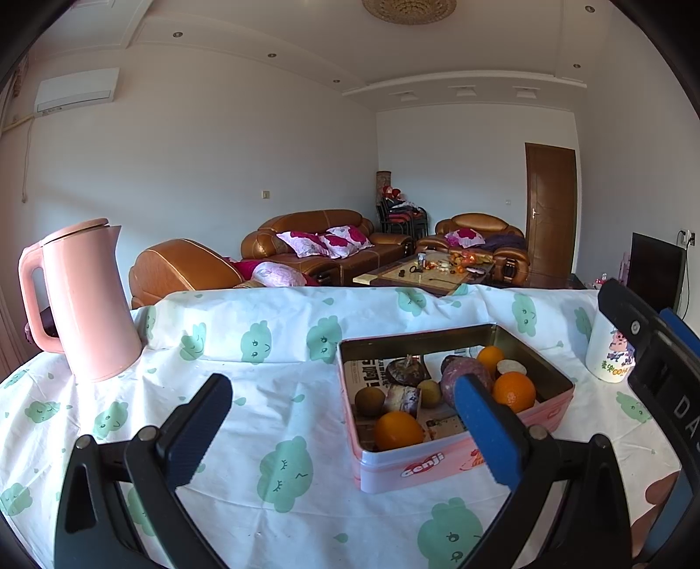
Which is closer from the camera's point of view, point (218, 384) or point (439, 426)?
point (218, 384)

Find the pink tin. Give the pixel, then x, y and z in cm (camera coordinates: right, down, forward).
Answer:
(460, 464), at (8.5, 11.8, 15.2)

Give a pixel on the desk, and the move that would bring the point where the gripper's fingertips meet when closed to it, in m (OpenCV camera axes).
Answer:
(271, 394), offset (-0.071, 0.062, 0.124)

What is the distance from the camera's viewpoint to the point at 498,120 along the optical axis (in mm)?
3006

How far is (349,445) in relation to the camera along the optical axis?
17.7cm

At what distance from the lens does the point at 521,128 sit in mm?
2848

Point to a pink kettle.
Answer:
(87, 301)

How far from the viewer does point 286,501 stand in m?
0.143

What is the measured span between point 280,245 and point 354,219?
1.519m

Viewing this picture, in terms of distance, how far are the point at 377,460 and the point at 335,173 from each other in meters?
3.953

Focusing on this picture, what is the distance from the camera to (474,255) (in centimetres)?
207.7

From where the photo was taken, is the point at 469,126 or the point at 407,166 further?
the point at 407,166

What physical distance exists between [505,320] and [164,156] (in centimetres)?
260.8

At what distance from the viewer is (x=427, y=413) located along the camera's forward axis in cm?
22.4

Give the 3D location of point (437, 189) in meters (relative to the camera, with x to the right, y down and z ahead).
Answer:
(1.593, -1.830, 3.987)

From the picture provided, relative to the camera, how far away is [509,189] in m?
3.334

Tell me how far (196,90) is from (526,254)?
413.6 centimetres

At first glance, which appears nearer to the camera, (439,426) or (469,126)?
(439,426)

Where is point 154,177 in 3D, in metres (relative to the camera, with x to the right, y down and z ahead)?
(-1.614, -1.052, 1.705)

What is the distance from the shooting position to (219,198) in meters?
2.298

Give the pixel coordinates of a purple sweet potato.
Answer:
(452,374)
